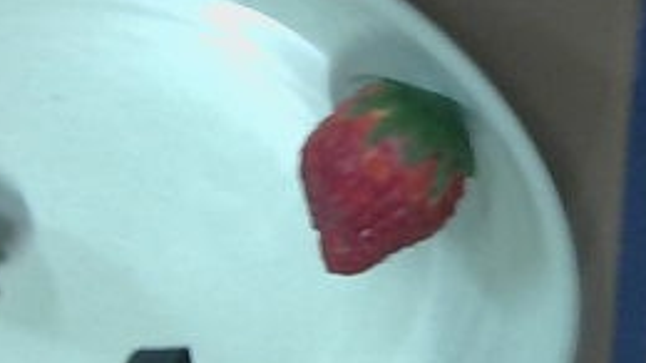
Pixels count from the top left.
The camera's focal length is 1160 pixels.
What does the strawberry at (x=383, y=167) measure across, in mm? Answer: 31 mm
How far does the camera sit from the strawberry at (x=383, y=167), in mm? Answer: 209 mm
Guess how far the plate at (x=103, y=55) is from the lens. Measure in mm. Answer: 219 mm
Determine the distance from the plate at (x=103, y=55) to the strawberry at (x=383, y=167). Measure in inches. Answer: 2.3 in
